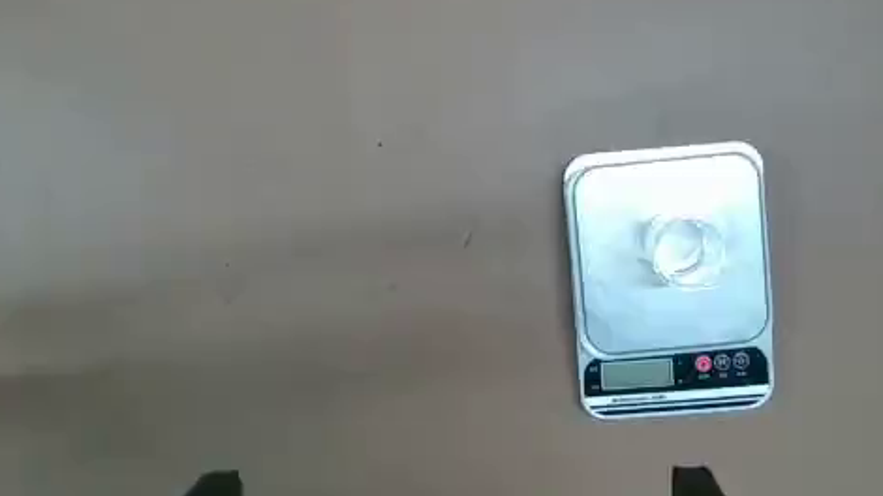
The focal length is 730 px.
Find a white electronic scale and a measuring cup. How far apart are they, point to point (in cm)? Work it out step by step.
White electronic scale: pixel (598, 256), depth: about 53.2 cm
Measuring cup: pixel (682, 248), depth: about 52.7 cm
Gap across the image: about 6.1 cm
Depth gap = 53.2 - 52.7 = 0.5 cm
Straight-line distance = sqrt(gap across the image^2 + depth gap^2) = sqrt(6.1^2 + 0.5^2) = 6.1 cm
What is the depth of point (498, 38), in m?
0.551
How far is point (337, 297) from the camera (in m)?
0.573
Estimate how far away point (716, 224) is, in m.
0.523
